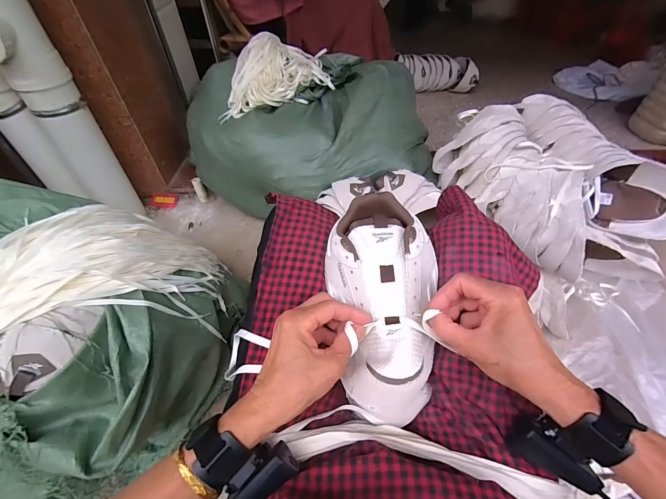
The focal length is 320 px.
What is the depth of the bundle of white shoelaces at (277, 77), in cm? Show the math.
Endpoints: (222, 115), (335, 88)
Real size ≈ 31.7 cm
Size in the image = √((335 - 222)² + (115 - 88)²) = 116 px
Depth = focal length · real size / size in the image = 320 · 31.7 / 116 = 87.4 cm
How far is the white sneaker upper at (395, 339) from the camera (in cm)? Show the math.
Endpoints: (381, 192), (381, 421)
Real size ≈ 26.2 cm
Size in the image = 421 - 192 = 229 px
Depth = focal length · real size / size in the image = 320 · 26.2 / 229 = 36.6 cm
